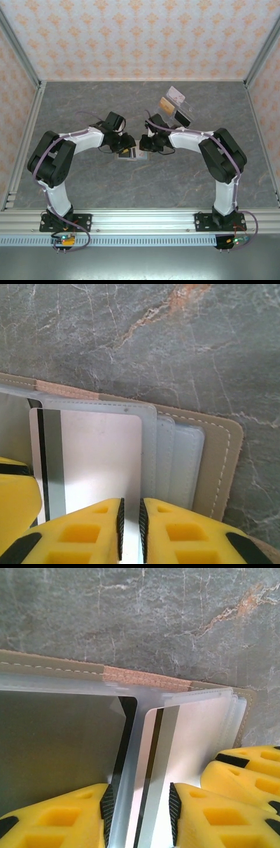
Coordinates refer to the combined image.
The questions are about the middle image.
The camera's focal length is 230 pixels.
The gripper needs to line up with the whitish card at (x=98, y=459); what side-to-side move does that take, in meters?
0.015 m left

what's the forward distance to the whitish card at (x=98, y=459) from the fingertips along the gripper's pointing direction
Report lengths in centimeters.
approx. 1.2 cm

